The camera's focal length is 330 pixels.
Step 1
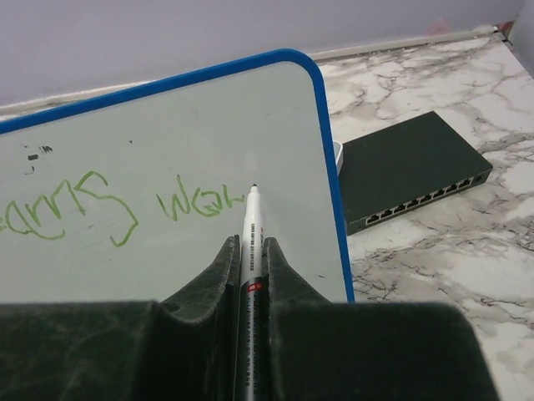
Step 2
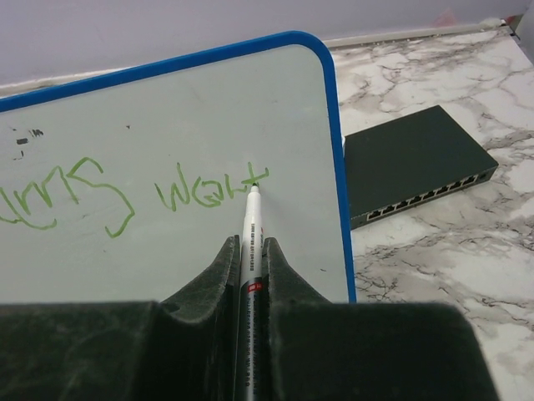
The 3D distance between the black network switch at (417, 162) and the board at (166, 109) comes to 258 millimeters.
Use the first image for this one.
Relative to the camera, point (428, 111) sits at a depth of 415 millimeters.
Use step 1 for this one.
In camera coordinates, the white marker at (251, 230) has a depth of 150 millimeters.
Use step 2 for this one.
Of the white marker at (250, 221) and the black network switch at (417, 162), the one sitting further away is the black network switch.
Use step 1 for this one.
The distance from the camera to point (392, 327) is 33 millimeters.
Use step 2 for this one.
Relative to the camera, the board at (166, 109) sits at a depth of 172 millimeters.
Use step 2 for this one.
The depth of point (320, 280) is 223 millimeters.
